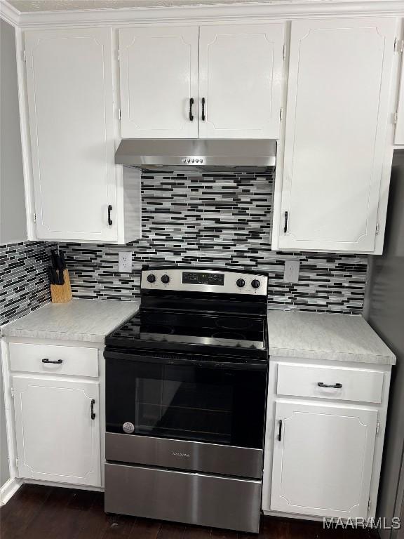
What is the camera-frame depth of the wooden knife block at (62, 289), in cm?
243.8
